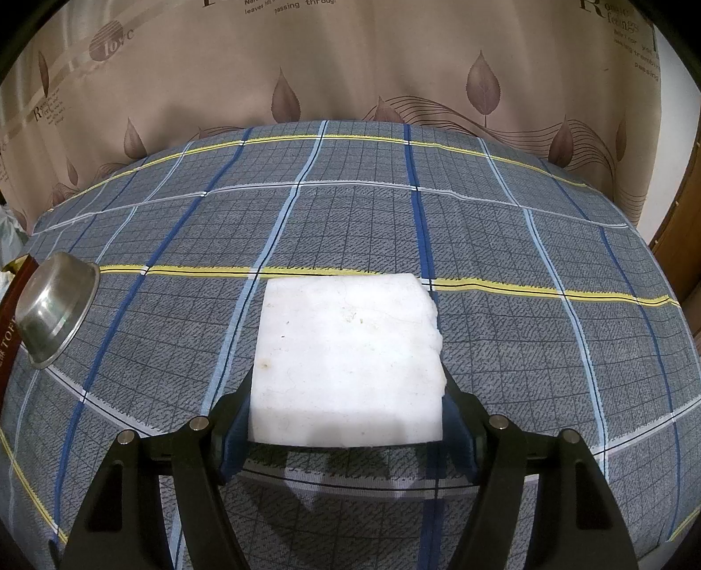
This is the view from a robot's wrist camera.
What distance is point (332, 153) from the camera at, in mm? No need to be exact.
272mm.
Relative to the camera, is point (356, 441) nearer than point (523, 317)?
Yes.
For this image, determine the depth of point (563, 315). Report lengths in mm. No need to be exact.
Somewhere near 136mm.
